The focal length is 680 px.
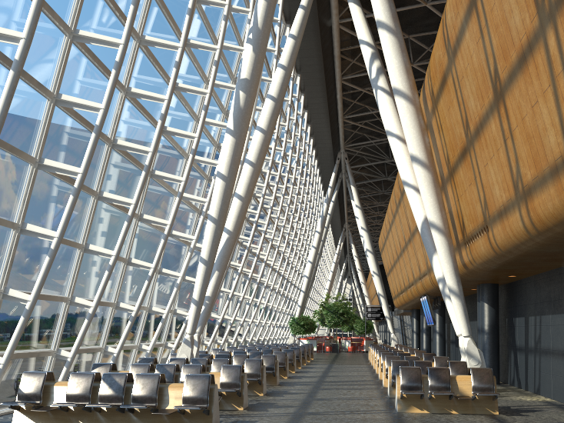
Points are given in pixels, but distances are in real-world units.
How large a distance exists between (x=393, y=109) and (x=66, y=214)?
40.6ft

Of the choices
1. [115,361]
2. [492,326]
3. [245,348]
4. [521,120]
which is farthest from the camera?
[245,348]

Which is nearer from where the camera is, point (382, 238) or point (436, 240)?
point (436, 240)

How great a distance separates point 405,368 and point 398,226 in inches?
718

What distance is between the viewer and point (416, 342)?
43793mm

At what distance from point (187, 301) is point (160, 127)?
10.5 metres

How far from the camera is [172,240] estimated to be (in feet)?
65.7

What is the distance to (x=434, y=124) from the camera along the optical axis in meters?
17.0

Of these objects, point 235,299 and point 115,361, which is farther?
point 235,299

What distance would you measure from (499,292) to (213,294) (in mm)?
9181

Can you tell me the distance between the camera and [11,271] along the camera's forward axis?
1131 centimetres

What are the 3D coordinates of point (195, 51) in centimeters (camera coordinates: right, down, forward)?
(-229, -418, 1839)

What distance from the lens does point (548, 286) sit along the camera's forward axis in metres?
16.3

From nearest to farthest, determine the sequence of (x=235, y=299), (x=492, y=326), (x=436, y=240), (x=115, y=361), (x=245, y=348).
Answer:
1. (x=115, y=361)
2. (x=436, y=240)
3. (x=492, y=326)
4. (x=245, y=348)
5. (x=235, y=299)

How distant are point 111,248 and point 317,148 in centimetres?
3285

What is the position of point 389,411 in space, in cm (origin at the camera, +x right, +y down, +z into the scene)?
(209, 389, 1291)

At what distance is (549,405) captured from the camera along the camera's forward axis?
14.3m

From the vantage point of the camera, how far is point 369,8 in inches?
1334

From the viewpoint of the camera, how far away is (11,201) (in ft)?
35.8

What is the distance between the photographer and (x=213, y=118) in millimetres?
21487

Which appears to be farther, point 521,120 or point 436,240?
point 436,240

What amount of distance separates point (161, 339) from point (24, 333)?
9.30m

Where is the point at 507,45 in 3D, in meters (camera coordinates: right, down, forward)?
(3.25, -2.36, 10.23)
